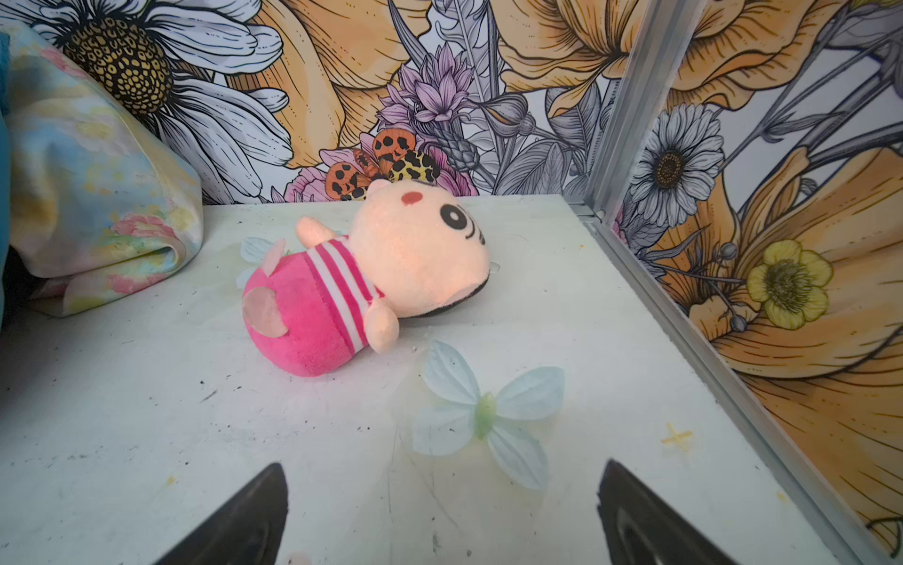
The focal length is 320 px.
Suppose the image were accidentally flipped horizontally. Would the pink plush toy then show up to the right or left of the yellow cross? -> right
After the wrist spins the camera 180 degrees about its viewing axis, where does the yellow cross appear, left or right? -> left
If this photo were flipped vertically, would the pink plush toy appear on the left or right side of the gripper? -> left
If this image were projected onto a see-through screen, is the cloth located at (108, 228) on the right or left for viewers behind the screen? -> right
